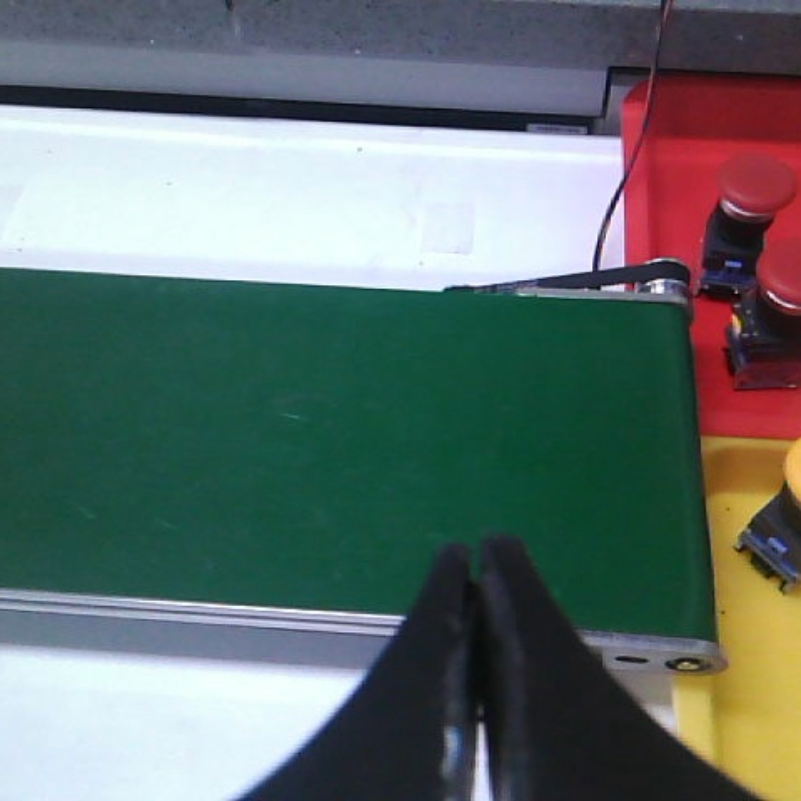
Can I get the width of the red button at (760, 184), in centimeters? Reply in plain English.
A gripper closing on the red button at (760, 184) needs an opening of about 3.5 cm.
